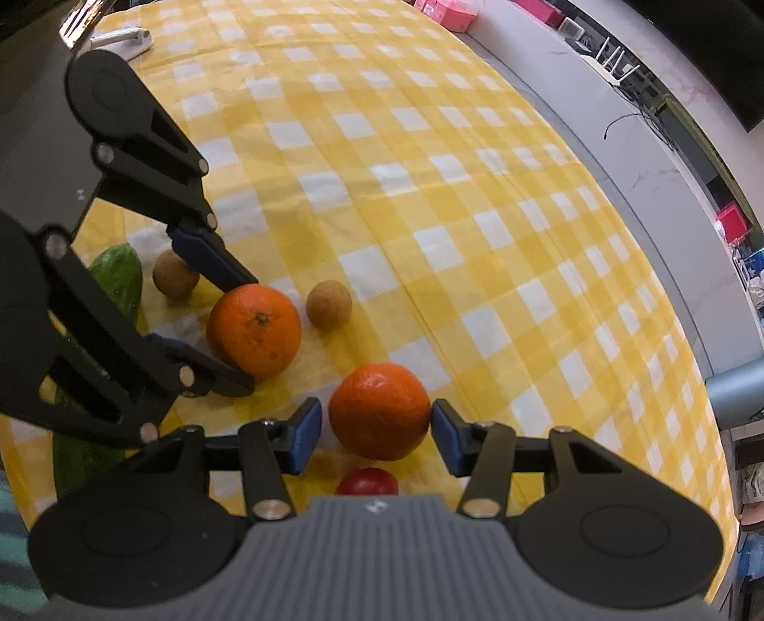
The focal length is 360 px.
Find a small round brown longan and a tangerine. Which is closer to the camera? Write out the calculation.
Small round brown longan: pixel (330, 303), depth ≈ 18.0 cm
Tangerine: pixel (380, 406), depth ≈ 12.9 cm
Depths: 12.9 < 18.0
Answer: tangerine
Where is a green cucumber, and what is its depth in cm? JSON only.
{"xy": [120, 266], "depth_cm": 13.8}
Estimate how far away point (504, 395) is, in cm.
21.1
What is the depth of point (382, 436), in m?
0.130
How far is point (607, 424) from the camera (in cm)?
23.0
